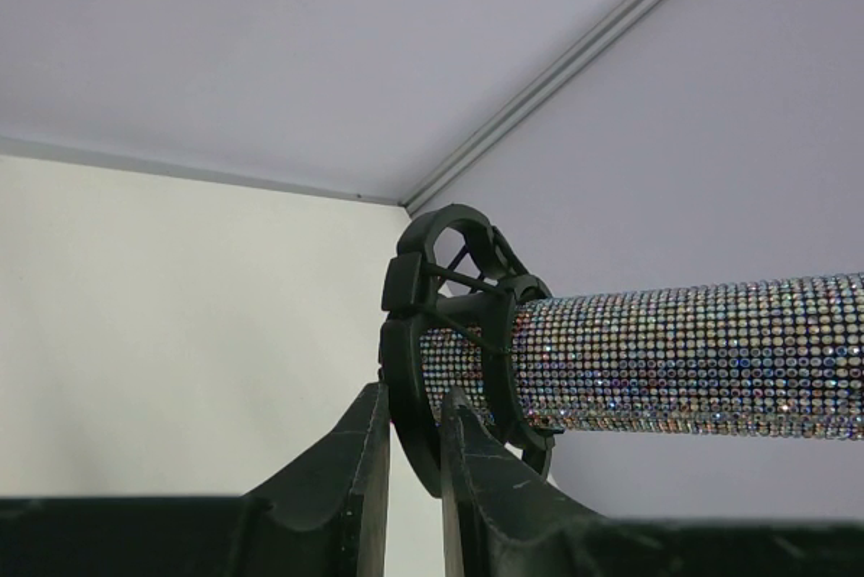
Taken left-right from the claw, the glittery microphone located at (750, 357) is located 3.2 inches right.
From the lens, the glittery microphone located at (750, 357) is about 5.4 inches away.
